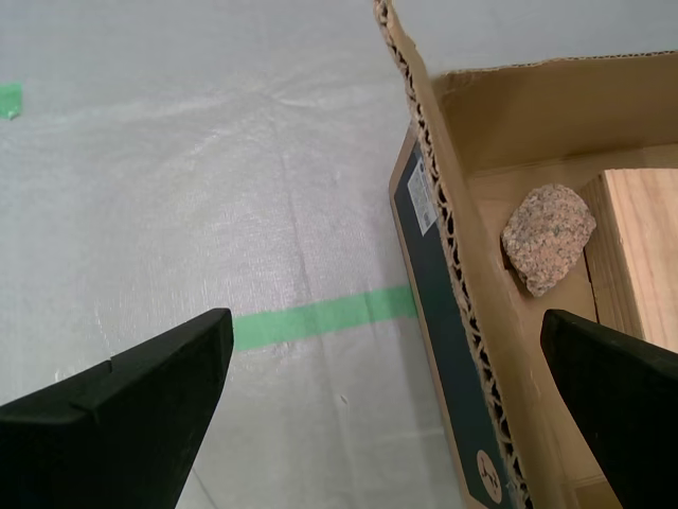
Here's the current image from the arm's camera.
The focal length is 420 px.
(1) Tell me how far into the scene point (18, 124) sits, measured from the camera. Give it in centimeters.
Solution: 27.9 cm, roughly.
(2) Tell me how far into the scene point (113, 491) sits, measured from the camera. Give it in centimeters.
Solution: 6.3 cm, roughly.
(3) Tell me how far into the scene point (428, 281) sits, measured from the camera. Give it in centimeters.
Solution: 22.4 cm, roughly.
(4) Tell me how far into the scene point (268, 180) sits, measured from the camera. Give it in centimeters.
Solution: 28.2 cm, roughly.
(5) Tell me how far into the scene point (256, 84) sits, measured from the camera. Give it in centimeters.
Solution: 30.0 cm, roughly.
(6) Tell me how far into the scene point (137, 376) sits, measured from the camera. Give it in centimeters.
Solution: 6.9 cm, roughly.
